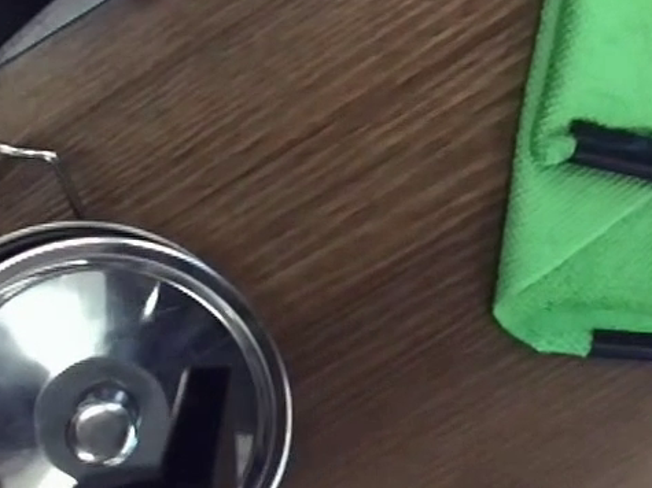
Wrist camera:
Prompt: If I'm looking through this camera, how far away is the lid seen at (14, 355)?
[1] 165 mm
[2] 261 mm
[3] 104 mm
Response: 2

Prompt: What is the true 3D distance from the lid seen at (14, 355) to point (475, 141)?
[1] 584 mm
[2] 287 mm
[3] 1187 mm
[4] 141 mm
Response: 4

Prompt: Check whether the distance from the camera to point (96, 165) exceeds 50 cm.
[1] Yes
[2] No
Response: 2

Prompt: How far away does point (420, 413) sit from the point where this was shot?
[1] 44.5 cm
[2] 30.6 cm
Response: 2

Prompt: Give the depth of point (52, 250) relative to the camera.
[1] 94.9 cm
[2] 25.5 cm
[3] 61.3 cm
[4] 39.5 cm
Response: 2

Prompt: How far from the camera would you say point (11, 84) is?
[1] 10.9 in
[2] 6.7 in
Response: 1

